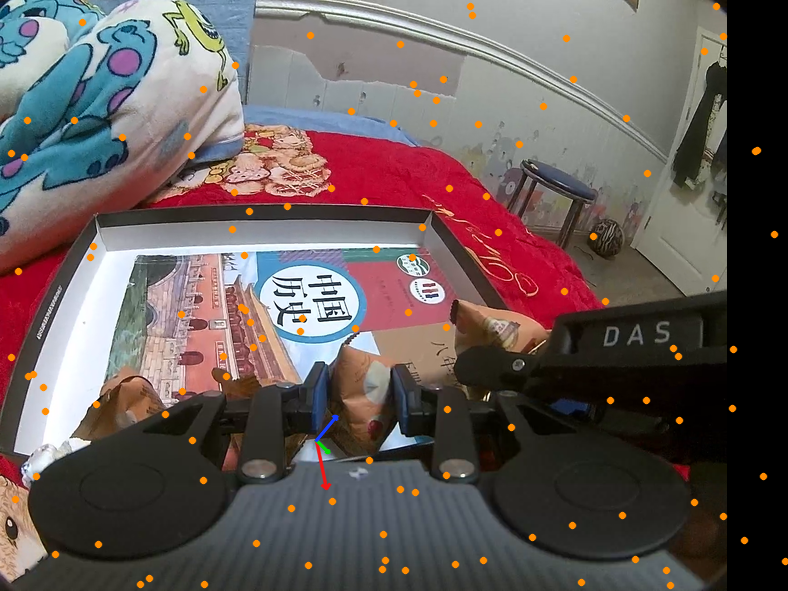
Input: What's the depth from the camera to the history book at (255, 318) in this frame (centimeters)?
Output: 22.3 cm
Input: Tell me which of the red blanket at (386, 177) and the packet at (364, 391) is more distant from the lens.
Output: The red blanket
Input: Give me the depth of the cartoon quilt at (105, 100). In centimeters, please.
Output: 19.9 cm
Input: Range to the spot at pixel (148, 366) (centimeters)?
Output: 17.7 cm
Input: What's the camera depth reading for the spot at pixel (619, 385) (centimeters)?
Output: 6.9 cm
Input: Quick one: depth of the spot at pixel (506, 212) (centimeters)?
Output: 51.2 cm
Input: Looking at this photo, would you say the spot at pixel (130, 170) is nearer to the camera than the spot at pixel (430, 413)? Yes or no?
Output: No
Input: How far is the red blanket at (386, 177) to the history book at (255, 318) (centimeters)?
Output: 32.1 cm
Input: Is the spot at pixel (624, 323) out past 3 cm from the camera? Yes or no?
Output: Yes
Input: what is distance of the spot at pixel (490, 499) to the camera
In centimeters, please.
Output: 5.0 cm
